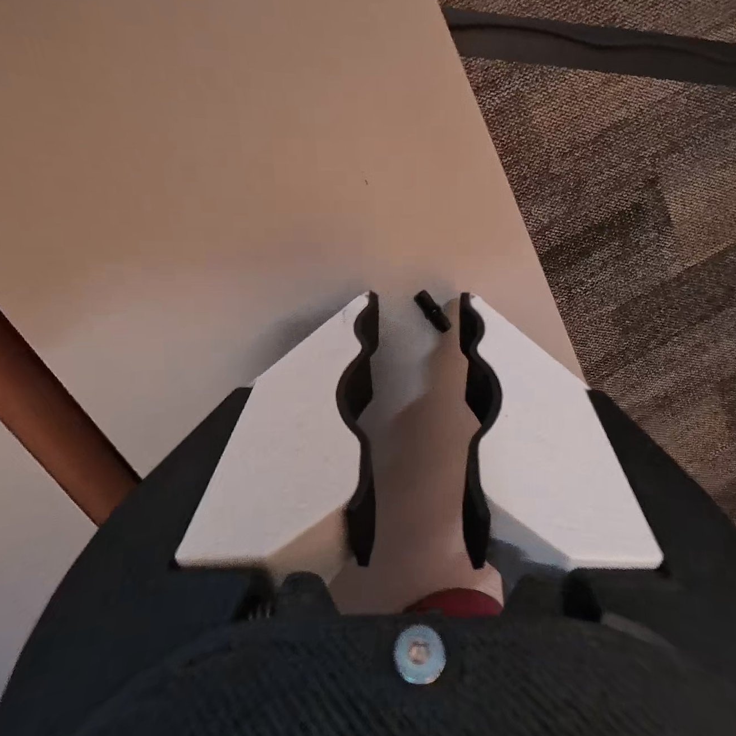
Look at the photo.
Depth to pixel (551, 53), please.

30.5 in.

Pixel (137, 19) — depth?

4.9 in.

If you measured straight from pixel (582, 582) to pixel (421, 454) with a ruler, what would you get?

4.5 in.

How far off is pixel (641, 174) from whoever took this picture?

33.5 in.

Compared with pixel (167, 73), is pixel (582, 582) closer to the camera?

Yes.

